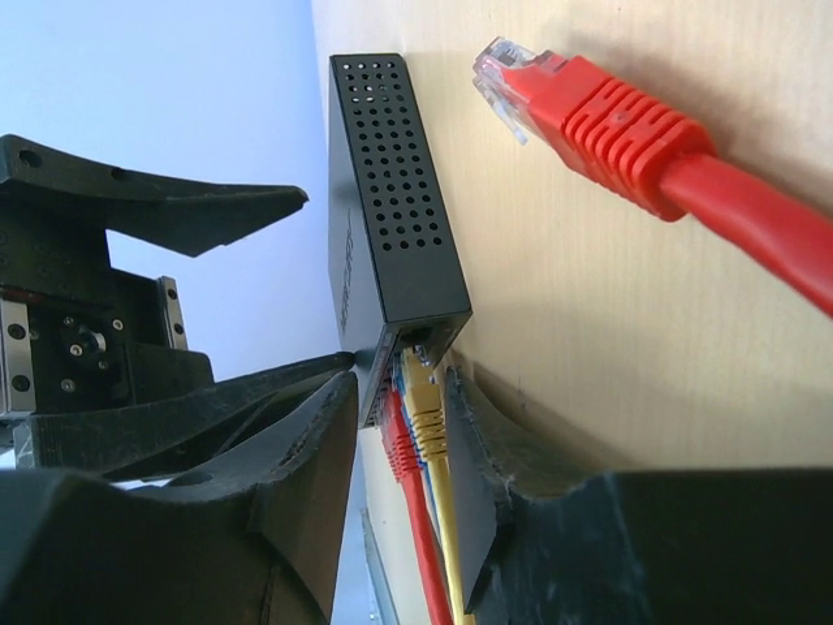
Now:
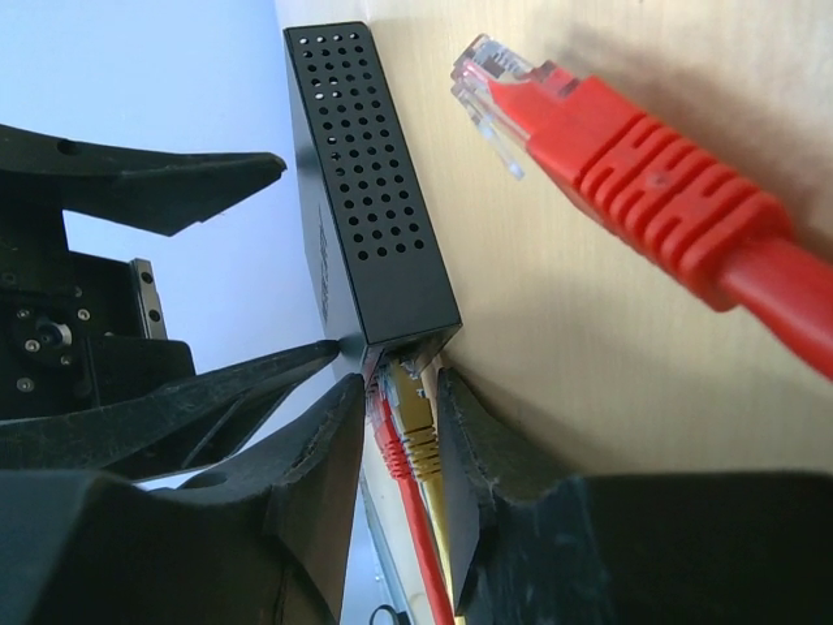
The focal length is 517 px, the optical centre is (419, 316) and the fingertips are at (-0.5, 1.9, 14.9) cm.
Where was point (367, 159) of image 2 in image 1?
[396, 166]
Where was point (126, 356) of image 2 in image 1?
[155, 363]
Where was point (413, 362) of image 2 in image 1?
[425, 352]
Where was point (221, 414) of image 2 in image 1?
[249, 415]
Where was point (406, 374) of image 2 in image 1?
[418, 361]
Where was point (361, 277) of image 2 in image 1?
[384, 265]
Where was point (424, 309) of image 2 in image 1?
[439, 295]
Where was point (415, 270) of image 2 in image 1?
[433, 261]
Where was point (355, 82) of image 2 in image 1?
[389, 102]
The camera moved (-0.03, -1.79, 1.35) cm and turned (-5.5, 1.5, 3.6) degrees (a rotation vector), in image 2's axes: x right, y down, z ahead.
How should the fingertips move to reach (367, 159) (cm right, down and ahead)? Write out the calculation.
Match in image 1: (396, 166)
Lens distortion: small
With the camera's turn undone = (396, 166) rotated by (5.5, -1.5, -3.6) degrees = (370, 112)
Shift in y = 112 - 159 = -47 px
Pixels from centre = 112 - 316 = -204 px
Depth = (focal length × move down - pixels from centre × move ahead) / shift = (517 × (-1.79) - (-204) × 1.35) / (-47) = (-925.43 - (-275.4)) / (-47) = -650.03 / (-47) = 13.8 cm
Right of the camera = (x - centre x) × depth / focal length = (367 - 419) × 13.8 / 517 = -1.4 cm
Down from the camera = (y - centre y) × depth / focal length = (159 - 316) × 13.8 / 517 = -4.2 cm
Offset = (right, down, depth) - fingertips = (-1.4, -4.2, 13.8) - (-0.5, 1.9, 14.9) = (-0.9, -6.1, -1.1) cm
Would closing now pinch that exact spot? no
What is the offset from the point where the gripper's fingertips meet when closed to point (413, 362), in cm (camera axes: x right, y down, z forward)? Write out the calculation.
Match in image 1: (425, 352)
Lens distortion: small
With the camera's turn undone = (425, 352) rotated by (5.5, -1.5, -3.6) degrees = (412, 302)
Shift in y = 302 - 362 = -60 px
Pixels from centre = 302 - 316 = -14 px
Depth = (focal length × move down - pixels from centre × move ahead) / shift = (517 × (-1.79) - (-14) × 1.35) / (-60) = (-925.43 - (-18.9)) / (-60) = -906.53 / (-60) = 15.1 cm
Right of the camera = (x - centre x) × depth / focal length = (413 - 419) × 15.1 / 517 = -0.2 cm
Down from the camera = (y - centre y) × depth / focal length = (362 - 316) × 15.1 / 517 = 1.3 cm
Offset = (right, down, depth) - fingertips = (-0.2, 1.3, 15.1) - (-0.5, 1.9, 14.9) = (0.3, -0.6, 0.2) cm
Would closing now pinch that exact spot? maybe
